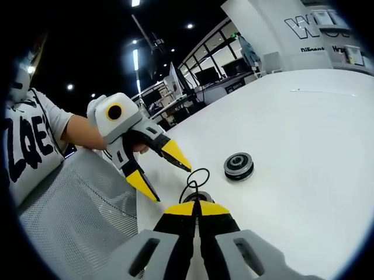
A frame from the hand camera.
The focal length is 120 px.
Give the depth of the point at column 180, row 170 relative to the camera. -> 0.257 m
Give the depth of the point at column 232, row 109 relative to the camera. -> 0.433 m
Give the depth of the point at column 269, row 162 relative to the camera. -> 0.152 m
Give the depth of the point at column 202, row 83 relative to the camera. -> 2.388 m
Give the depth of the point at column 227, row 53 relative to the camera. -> 2.828 m
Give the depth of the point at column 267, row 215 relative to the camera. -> 0.093 m
